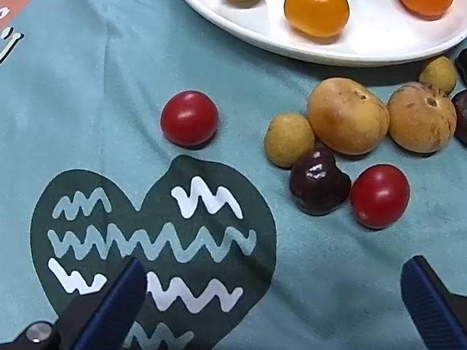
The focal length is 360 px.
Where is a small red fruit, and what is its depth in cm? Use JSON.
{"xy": [189, 117], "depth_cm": 18.8}
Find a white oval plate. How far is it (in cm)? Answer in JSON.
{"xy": [382, 35], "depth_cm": 23.8}
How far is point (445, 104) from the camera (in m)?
0.184
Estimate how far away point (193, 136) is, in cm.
19.1
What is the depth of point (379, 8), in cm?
25.1
